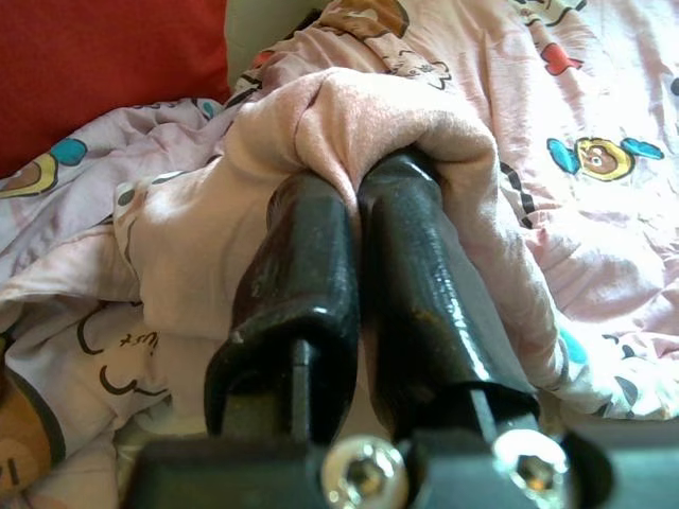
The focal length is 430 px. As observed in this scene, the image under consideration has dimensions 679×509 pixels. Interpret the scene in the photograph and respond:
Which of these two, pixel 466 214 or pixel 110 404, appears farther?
pixel 110 404

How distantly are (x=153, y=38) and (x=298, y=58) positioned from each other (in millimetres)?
221

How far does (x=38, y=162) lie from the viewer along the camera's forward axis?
439 mm

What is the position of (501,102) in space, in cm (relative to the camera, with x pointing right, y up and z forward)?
(21.5, 19.4, 54.2)

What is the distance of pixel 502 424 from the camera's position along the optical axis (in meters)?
0.076

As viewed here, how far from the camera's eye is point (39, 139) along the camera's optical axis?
1.483 ft

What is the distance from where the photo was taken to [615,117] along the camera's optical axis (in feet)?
1.763

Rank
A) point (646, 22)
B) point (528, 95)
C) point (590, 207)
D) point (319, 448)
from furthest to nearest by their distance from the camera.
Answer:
point (646, 22), point (528, 95), point (590, 207), point (319, 448)

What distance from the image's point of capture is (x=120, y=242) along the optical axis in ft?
1.012

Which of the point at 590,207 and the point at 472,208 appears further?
the point at 590,207

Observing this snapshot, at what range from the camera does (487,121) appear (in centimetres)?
52.9

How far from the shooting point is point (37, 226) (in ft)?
1.273

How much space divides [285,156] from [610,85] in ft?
2.152

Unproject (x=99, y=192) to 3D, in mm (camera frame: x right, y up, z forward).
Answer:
(-238, 59, 422)

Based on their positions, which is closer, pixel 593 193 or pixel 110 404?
pixel 110 404

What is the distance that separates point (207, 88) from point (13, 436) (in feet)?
1.725

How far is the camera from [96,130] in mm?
493

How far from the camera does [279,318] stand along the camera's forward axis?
0.259 feet

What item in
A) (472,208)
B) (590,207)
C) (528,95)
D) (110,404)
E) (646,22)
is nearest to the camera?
(472,208)

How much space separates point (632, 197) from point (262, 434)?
52.5 cm

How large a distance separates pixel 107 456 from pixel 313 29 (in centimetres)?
66.6

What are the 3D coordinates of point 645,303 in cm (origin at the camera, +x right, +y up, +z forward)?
(27.4, -4.6, 36.7)

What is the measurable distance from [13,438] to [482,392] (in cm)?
34.6
